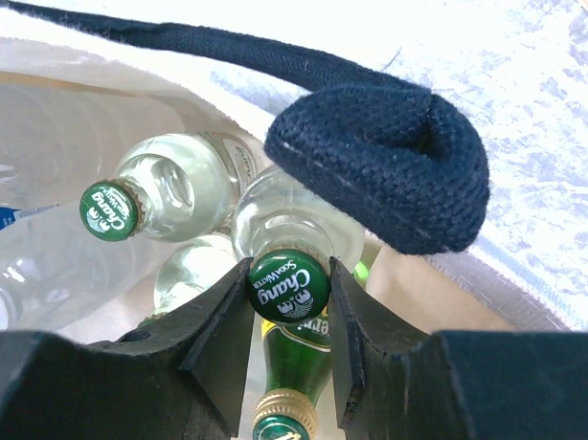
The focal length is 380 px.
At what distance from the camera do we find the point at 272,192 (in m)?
0.16

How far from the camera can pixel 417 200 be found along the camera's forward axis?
61mm

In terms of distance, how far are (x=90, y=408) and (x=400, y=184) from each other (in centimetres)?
5.1

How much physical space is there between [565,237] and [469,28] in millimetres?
183

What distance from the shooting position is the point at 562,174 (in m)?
0.29

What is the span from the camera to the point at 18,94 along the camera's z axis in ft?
0.60

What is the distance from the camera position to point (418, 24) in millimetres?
277

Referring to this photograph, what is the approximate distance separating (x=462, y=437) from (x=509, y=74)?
0.31 metres

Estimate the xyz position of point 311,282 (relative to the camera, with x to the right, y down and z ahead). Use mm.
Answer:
(6, 20, 120)

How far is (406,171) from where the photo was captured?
0.06 m

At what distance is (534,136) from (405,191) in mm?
284

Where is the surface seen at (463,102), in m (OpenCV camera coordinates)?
(0.131, -0.090, 0.285)

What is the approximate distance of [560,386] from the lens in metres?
0.03

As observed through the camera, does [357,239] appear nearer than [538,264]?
Yes

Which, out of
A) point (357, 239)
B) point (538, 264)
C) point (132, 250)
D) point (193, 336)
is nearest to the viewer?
point (193, 336)

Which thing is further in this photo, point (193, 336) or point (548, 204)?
point (548, 204)

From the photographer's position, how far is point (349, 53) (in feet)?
0.95

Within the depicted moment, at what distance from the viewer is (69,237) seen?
202 millimetres

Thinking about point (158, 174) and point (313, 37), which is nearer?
point (158, 174)

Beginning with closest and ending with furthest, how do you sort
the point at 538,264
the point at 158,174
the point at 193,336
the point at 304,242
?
the point at 193,336 → the point at 304,242 → the point at 158,174 → the point at 538,264

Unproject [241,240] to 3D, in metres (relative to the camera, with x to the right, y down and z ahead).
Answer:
(-0.023, 0.009, 0.168)

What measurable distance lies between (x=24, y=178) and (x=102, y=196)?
0.176 ft

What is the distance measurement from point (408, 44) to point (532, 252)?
0.644ft
